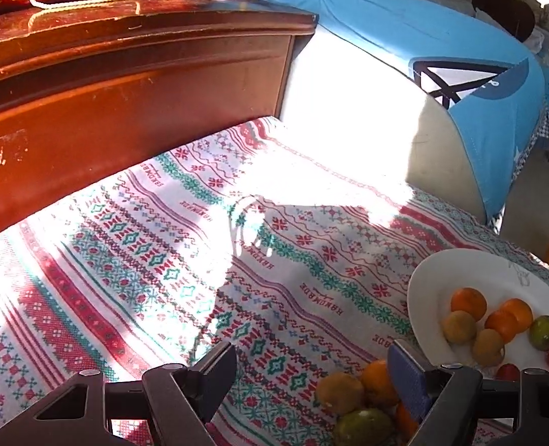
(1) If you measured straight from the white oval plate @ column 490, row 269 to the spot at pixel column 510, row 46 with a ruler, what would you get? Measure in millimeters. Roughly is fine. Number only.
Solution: 251
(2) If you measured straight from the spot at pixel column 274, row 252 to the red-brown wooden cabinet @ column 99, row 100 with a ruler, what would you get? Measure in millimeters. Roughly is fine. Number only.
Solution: 209
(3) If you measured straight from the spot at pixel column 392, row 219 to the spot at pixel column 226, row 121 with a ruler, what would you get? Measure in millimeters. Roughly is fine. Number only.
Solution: 231
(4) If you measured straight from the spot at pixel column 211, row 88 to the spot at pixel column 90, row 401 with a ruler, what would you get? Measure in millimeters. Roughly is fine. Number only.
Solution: 383
